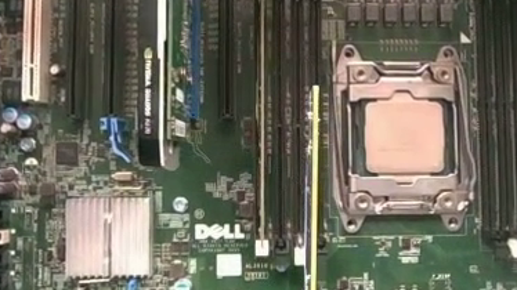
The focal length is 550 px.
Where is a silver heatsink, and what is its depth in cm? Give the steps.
Pixel: (107, 228)
Edges: (67, 236), (151, 236)
Size in the image = 151 - 67 = 84 px
Physical size ≈ 4.3 cm
Distance from the camera = focal length · physical size / size in the image = 550 · 4.3 / 84 = 28.2 cm
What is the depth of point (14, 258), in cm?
29.2
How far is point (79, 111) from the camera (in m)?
0.29
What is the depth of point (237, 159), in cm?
30.0
